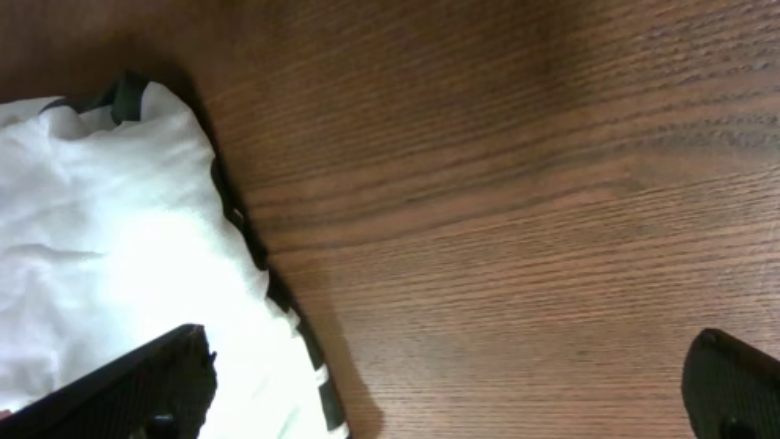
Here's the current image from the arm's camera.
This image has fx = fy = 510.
**is the white fabric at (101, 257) more right than the gripper fingers**
No

**how far do the fingers have to go forward to get to the white fabric
(Unit: inches) Just the number.**
3.7

